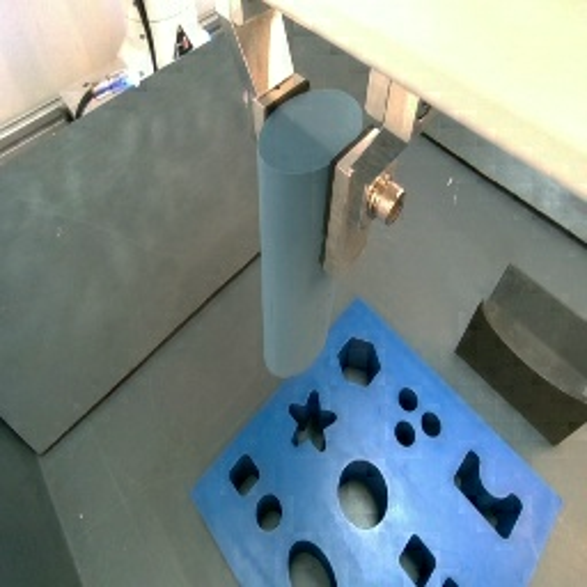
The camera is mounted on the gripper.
In this photo, does pixel (228, 97) lie less than 95cm from the point the shot was taken from?
A. No B. Yes
B. Yes
In this photo, does the hexagonal cut-out at (354, 361) lie less than 100cm from the point the shot was taken from?
A. Yes B. No
A. Yes
In this photo, does the blue block at (379, 471) lie less than 22cm from the point the shot was taken from?
A. Yes B. No
B. No
